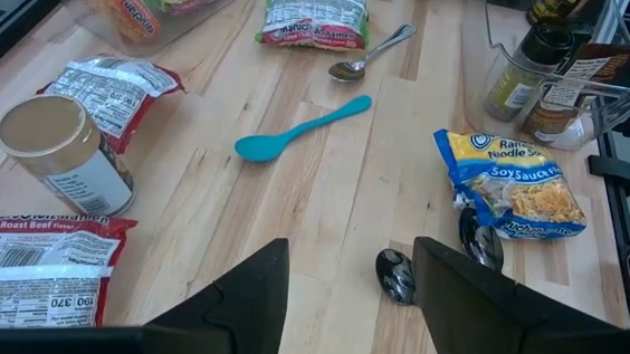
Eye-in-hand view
**Left/right offset of the teal spoon @ 258,147 with respect to the end effector? Use centimetres.**
8.0 centimeters left.

**Would the gripper still be short of the white label @ 92,185 after advancing 40 centimeters in the direction it points? True or false?**
False.

**how far in front of the tool tip is the teal spoon @ 258,147, along the approach
Use centimetres.**
27.9 centimeters.

**Compute the lateral displacement of the white label @ 92,185 from the center of the fingertips. Use centimetres.**
19.7 centimeters left.

